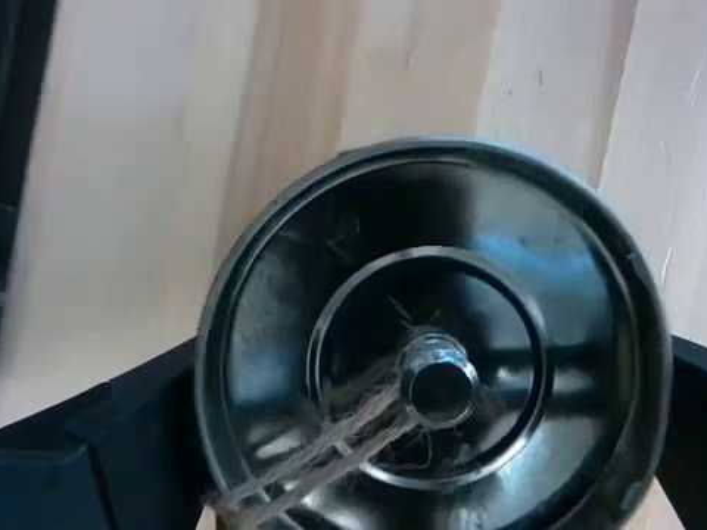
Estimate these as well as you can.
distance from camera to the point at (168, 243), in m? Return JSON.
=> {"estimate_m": 0.162}
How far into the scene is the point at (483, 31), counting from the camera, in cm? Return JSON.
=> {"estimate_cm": 15.8}
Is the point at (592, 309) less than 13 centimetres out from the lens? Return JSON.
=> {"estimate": true}
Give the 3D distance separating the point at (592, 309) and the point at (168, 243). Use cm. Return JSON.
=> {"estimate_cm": 13.3}
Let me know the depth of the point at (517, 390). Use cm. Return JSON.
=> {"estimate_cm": 7.5}
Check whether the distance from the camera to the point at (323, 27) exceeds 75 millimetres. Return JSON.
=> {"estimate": true}
